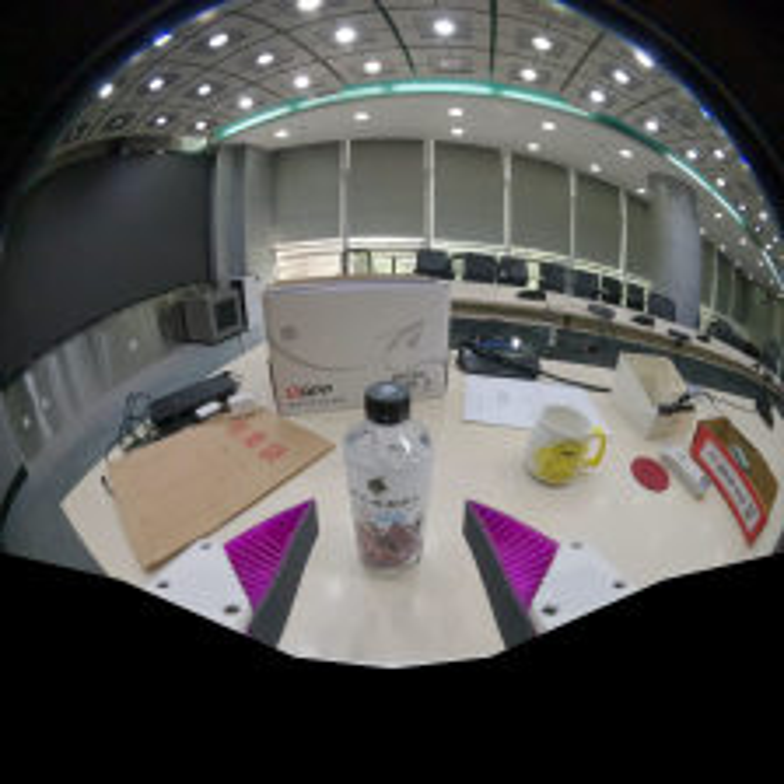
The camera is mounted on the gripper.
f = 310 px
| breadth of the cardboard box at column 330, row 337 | 0.298 m |
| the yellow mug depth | 0.342 m |
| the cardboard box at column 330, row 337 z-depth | 0.479 m |
